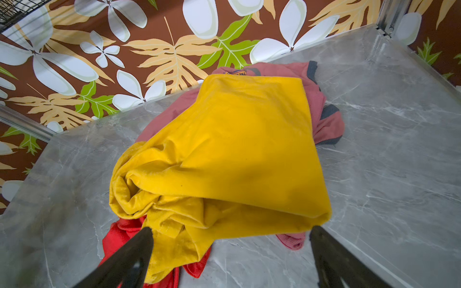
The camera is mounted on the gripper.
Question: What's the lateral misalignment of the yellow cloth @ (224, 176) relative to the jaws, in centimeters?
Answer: left 0.4 cm

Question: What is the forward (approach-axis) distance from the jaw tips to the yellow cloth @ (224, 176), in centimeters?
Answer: ~7.7 cm

